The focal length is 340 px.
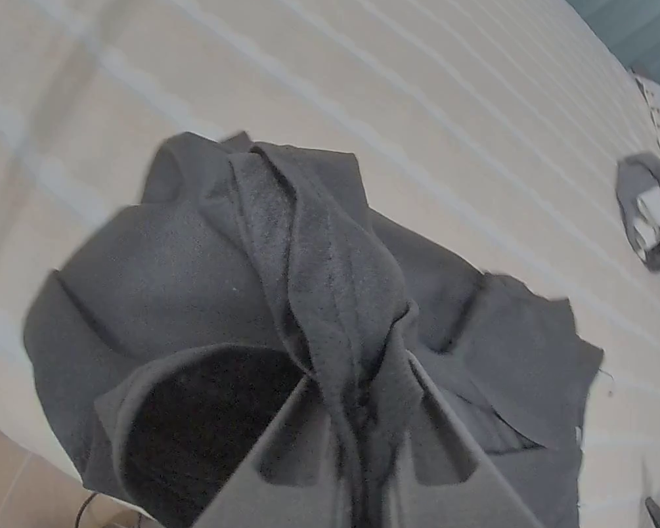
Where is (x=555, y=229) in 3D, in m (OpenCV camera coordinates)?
(0.250, -0.028, 0.333)

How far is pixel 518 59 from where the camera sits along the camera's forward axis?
405 mm

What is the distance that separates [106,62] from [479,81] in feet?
1.223

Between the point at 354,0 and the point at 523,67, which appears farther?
the point at 523,67

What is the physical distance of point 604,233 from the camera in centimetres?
39.3

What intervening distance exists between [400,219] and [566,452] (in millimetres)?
246

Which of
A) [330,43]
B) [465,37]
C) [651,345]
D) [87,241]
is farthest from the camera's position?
[651,345]

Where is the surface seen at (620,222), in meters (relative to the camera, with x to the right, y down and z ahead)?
(0.463, -0.041, 0.434)

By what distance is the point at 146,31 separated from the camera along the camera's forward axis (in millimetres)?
182

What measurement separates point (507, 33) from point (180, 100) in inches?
20.26

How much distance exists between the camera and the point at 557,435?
23.9cm

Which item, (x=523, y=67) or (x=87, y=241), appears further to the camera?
(x=523, y=67)

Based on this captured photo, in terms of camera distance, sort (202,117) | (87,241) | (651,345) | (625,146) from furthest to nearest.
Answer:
(625,146), (651,345), (202,117), (87,241)

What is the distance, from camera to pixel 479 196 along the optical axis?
0.287 m

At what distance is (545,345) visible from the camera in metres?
0.250

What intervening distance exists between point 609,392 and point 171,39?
55.4 centimetres

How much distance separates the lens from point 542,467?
0.739ft

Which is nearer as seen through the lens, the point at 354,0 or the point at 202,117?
the point at 202,117

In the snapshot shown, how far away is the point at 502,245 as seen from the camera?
286 millimetres

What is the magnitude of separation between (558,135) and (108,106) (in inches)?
20.57

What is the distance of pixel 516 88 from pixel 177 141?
42.5 cm

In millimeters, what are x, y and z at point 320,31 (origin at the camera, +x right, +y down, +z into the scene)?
(-12, -195, 246)

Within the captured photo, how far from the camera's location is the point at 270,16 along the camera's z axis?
227 millimetres
